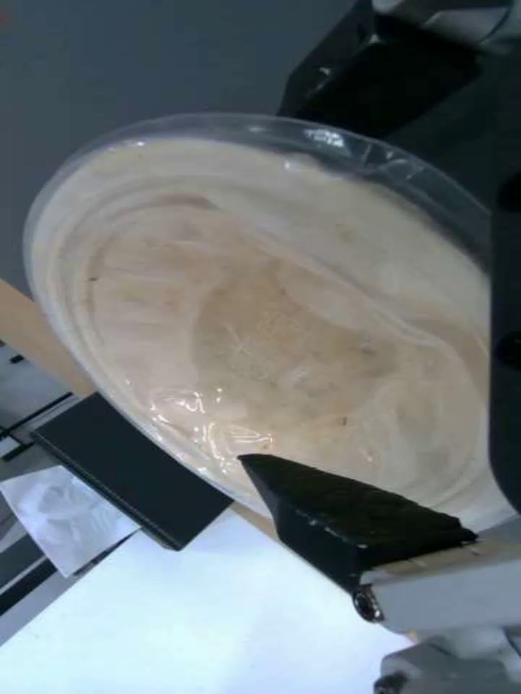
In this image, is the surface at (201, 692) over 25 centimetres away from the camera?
yes
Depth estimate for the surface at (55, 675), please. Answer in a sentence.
I'd say 45.1 centimetres.
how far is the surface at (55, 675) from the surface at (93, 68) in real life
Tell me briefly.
About 64.4 centimetres apart.
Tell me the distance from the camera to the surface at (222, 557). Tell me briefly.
Roughly 54.4 centimetres.
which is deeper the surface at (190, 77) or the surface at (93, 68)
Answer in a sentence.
The surface at (93, 68) is further.
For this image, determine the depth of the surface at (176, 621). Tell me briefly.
49.8 centimetres, roughly.
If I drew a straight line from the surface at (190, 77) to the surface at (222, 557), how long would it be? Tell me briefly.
59.5 centimetres or so.
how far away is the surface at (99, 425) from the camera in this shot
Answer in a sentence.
It's roughly 44.1 centimetres from the lens.
